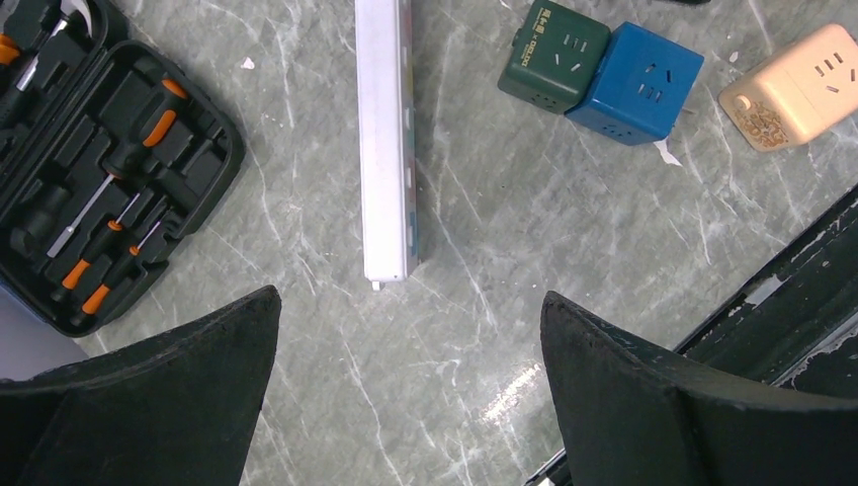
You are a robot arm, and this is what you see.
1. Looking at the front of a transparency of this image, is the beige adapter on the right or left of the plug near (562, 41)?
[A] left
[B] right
[B]
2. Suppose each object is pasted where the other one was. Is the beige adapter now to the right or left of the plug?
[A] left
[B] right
[A]
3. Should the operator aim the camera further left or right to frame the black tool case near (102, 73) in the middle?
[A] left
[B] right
[A]
